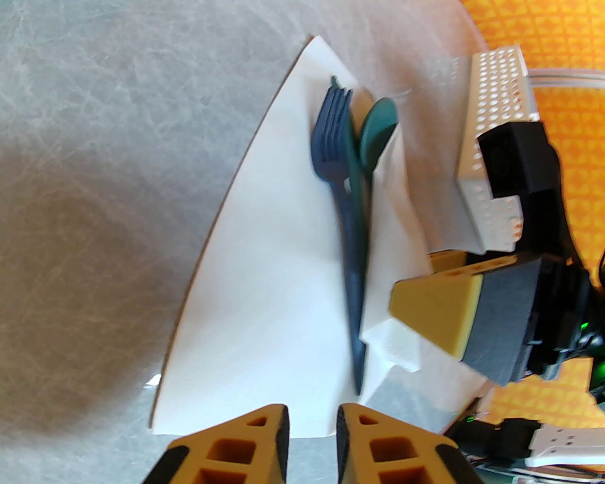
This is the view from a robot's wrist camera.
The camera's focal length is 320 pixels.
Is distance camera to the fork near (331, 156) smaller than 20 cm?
yes
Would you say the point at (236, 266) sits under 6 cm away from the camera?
no
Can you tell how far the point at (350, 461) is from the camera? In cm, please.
about 6.3 cm
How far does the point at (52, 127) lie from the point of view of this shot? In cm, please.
about 6.8 cm
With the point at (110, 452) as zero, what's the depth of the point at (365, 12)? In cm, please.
about 8.6 cm
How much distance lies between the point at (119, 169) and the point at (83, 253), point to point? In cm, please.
about 2.9 cm
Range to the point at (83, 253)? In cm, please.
about 8.2 cm
